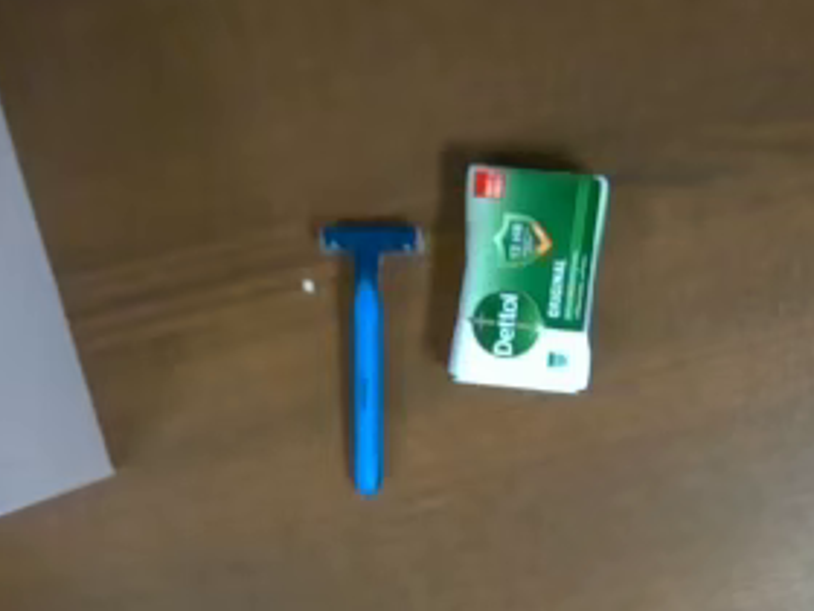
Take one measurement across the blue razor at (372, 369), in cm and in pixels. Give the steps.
Real size ≈ 11.4 cm
Opposite edges: (372, 225), (372, 493)
Size in the image = 493 − 225 = 268 px
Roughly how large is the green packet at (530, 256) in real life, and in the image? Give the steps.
Real size ≈ 8.5 cm
Opposite edges: (518, 385), (538, 174)
Size in the image = √((538 − 518)² + (385 − 174)²) = 212 px
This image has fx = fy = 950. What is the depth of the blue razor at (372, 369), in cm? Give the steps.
Distance from the camera = focal length × real size / size in the image = 950 × 11.4 / 268 = 40.4 cm
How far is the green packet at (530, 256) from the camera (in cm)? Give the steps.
Distance from the camera = focal length × real size / size in the image = 950 × 8.5 / 212 = 38.1 cm
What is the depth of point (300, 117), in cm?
40.2
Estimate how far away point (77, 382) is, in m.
0.406
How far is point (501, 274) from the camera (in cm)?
37.7
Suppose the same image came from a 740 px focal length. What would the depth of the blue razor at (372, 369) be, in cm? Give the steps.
Distance from the camera = focal length × real size / size in the image = 740 × 11.4 / 268 = 31.5 cm
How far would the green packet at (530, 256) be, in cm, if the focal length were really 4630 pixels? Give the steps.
Distance from the camera = focal length × real size / size in the image = 4630 × 8.5 / 212 = 185.6 cm
